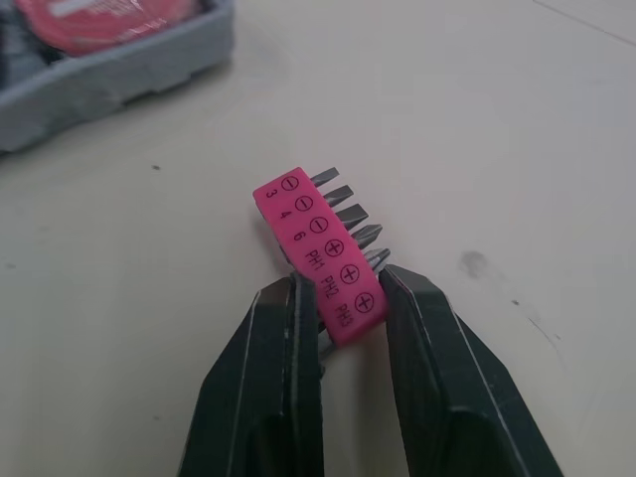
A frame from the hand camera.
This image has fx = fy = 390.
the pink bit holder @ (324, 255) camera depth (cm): 9.6
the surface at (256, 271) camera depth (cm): 10.8
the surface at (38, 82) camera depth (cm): 11.5
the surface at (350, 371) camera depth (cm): 9.6
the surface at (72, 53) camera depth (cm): 13.2
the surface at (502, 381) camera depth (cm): 6.0
